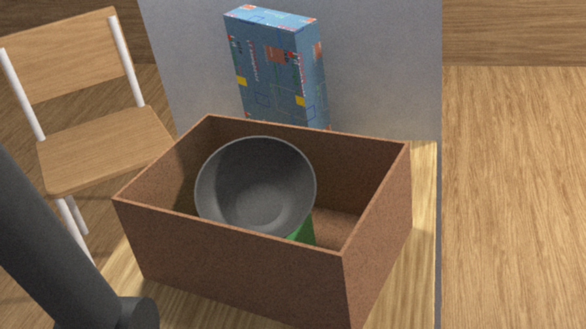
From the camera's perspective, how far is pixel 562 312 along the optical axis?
66.79 inches

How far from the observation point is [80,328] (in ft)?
1.982

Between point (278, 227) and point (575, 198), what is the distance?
1.607 metres

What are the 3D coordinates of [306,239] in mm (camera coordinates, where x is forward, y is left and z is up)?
(900, -21, -118)

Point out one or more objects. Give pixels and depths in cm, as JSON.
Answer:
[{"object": "box", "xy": [278, 66], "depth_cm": 100.1}, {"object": "bowl", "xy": [257, 186], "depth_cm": 93.6}]

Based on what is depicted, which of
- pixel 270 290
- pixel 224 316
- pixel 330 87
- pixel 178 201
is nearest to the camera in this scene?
pixel 270 290

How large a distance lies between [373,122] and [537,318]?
94.0cm

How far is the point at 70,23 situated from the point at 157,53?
3.111 ft

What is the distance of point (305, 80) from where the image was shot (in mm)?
981

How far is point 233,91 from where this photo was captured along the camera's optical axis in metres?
1.195

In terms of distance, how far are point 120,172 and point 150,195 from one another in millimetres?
983

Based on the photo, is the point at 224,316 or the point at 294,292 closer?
the point at 294,292

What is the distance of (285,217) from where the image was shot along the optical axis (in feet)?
2.961

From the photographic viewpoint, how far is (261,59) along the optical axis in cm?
102.7

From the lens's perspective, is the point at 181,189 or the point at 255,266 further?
the point at 181,189

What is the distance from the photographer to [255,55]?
103.5 cm

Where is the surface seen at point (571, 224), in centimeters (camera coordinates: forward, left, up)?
(198.8, -97.1, -21.1)

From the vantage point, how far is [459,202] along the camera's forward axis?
2.170 meters
